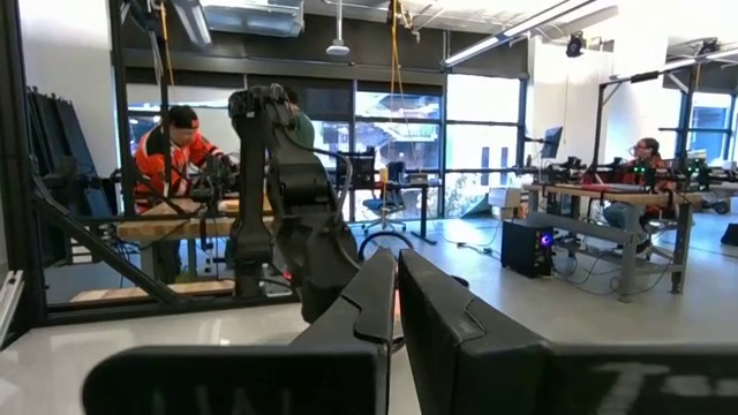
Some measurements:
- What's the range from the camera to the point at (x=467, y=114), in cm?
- 533.3 centimetres, roughly.
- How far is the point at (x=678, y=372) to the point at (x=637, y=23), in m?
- I'd say 5.974 metres.
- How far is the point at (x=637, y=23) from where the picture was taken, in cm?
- The point at (x=637, y=23) sits about 452.2 centimetres away.
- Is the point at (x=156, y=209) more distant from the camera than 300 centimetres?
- no
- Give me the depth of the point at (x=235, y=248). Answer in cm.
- Estimated at 69.4 centimetres.
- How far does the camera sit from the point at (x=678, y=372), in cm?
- Roughly 3.6 centimetres.
